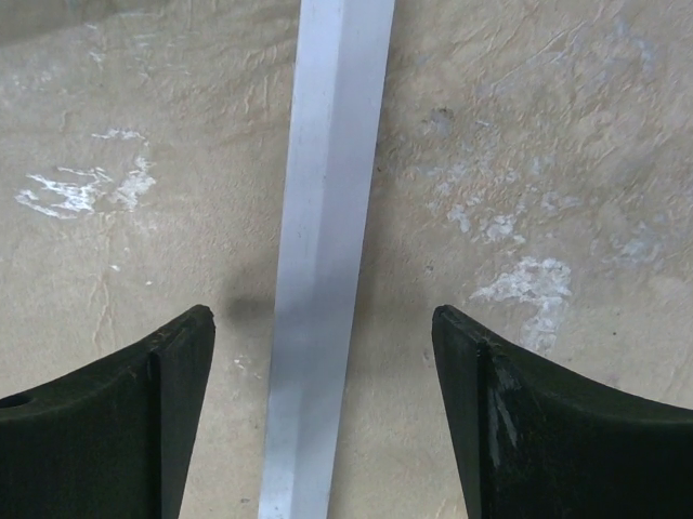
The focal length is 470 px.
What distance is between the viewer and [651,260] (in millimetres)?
162

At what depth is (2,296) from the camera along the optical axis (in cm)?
15.6

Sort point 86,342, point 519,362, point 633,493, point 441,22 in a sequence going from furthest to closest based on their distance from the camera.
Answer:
1. point 86,342
2. point 441,22
3. point 519,362
4. point 633,493

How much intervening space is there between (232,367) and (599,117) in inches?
5.76

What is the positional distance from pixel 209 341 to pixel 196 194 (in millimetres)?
47

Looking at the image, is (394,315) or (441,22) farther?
(394,315)

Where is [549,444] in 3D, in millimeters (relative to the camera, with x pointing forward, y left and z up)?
(74, -32, -29)

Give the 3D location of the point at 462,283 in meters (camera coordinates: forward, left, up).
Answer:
(0.161, -0.039, -0.008)

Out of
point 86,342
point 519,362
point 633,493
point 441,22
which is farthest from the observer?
point 86,342

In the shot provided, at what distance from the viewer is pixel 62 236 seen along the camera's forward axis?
15.2cm

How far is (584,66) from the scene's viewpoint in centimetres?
14.5

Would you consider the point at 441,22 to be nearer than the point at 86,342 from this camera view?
Yes

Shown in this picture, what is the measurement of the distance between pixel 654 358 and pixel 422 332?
8.5 cm

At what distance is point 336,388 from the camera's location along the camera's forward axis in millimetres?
165

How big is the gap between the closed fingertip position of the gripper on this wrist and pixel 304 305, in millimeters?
9

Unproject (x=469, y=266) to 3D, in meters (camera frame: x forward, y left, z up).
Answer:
(0.160, -0.041, -0.002)

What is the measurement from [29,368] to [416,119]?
160mm

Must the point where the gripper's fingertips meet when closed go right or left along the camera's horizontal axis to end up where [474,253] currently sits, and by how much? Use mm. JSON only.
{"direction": "right", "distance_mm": 50}

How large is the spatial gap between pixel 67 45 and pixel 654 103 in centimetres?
18.0

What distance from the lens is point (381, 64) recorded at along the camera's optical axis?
13.9 cm

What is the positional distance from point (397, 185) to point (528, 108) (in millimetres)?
46

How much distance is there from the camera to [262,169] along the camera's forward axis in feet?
0.488

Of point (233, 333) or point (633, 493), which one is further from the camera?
point (233, 333)

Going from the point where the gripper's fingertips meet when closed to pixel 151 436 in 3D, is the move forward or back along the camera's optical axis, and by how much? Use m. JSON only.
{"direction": "back", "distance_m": 0.054}

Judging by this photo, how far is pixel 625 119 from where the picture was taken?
14.9 centimetres

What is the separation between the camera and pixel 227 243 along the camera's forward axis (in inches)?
6.08

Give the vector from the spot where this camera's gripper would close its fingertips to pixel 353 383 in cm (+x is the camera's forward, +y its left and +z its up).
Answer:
(2.0, -1.0, -2.7)
